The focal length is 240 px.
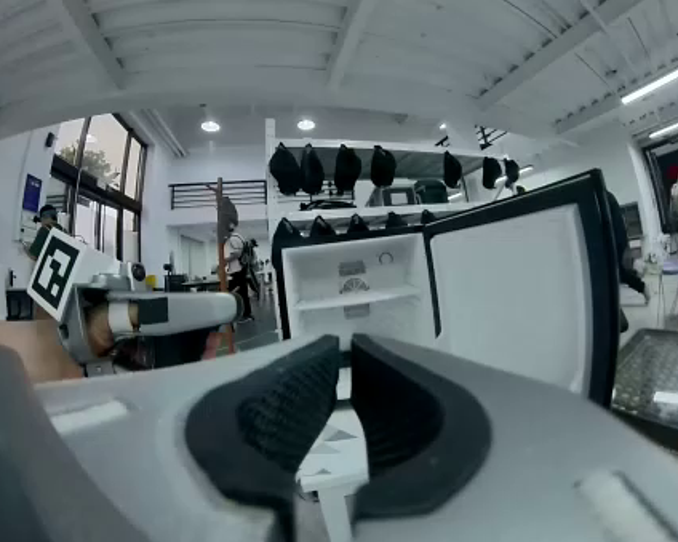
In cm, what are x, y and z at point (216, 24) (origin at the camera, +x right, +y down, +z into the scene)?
(-92.7, -170.4, 105.6)

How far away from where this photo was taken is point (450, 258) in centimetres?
51.8

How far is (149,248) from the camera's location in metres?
5.173

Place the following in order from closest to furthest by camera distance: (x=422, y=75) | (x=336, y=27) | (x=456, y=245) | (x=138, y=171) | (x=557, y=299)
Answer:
(x=557, y=299) < (x=456, y=245) < (x=336, y=27) < (x=422, y=75) < (x=138, y=171)

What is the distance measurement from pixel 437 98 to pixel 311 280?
102.17 inches

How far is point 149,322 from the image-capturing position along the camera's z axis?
16.3 cm

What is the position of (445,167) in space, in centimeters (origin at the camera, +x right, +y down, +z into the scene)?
(73.5, -69.0, 144.9)

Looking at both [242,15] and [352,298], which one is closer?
[352,298]

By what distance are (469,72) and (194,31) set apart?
2.605m

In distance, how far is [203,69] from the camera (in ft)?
4.652

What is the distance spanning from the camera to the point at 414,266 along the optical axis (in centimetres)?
72.0

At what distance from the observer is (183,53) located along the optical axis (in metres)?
1.244

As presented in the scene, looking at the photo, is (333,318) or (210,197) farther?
(210,197)

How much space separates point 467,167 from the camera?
5.634 ft

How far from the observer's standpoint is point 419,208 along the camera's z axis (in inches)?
54.64

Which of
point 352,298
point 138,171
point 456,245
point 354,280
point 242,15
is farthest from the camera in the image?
point 138,171

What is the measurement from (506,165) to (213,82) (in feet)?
8.409

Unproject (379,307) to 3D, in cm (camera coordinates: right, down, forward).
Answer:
(14.2, 13.1, 85.4)

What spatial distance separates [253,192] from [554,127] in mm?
6835

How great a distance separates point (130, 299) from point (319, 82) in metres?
2.332

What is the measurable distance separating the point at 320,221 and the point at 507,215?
3.261 ft

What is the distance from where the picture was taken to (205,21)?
1003 mm

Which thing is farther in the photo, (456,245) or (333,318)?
(333,318)
